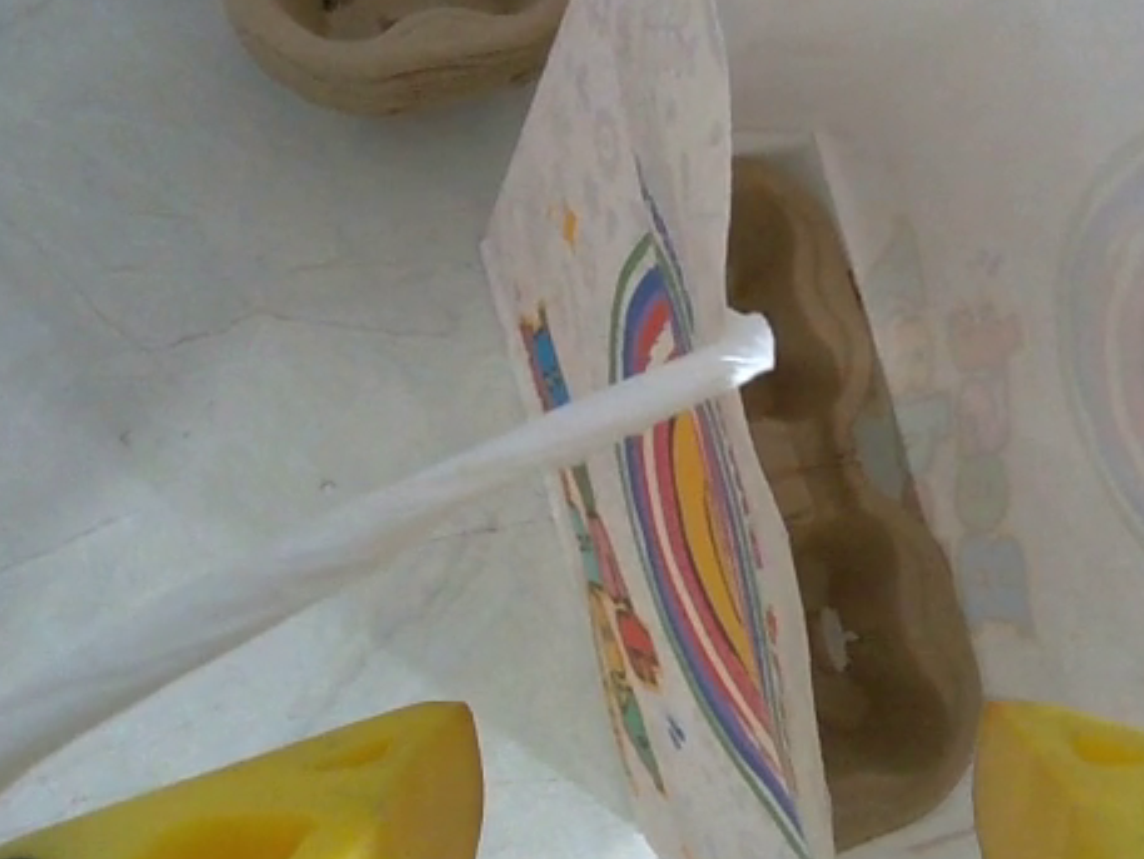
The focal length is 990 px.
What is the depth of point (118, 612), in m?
0.29
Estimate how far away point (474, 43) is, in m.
0.28
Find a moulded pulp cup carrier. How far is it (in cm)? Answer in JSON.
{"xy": [859, 604], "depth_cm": 32.4}
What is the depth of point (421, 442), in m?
0.33
